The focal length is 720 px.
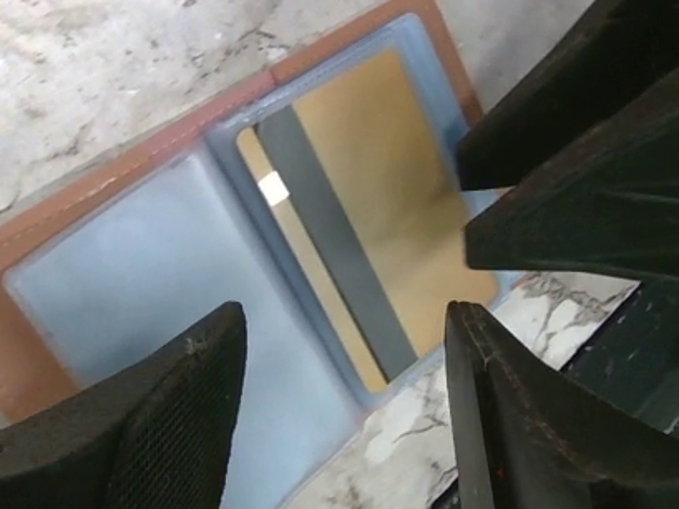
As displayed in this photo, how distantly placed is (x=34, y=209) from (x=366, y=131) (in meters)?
0.087

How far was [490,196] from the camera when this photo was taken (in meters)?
0.227

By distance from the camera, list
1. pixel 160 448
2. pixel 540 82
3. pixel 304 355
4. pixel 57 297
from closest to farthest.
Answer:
pixel 160 448, pixel 57 297, pixel 540 82, pixel 304 355

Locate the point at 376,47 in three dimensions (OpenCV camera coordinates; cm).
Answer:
(1.1, -5.9, 20.2)

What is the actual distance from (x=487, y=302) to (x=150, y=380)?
15.5 centimetres

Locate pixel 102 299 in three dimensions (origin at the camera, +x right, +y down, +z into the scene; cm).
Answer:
(-5.4, 1.0, 16.7)

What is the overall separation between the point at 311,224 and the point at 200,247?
31 mm

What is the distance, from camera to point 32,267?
0.158 m

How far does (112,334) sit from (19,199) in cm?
3.7

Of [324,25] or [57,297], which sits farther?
[324,25]

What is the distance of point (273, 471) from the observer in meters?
0.201

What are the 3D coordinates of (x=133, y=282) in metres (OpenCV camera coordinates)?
(-0.048, 0.006, 0.171)

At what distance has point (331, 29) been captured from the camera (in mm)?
204

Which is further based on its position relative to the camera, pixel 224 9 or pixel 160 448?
pixel 224 9

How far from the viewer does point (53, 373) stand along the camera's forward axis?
17.2 cm

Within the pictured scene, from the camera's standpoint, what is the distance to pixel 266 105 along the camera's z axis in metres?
0.188

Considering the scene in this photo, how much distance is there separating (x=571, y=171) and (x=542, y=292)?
0.365 feet

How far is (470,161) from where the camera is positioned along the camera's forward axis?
7.81 inches

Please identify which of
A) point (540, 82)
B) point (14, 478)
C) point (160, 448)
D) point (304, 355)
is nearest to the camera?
point (14, 478)

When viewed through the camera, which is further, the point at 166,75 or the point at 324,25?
the point at 324,25

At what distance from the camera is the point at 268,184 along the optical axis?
0.618 ft

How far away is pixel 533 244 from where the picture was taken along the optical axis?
0.174 metres

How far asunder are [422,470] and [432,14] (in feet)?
0.486
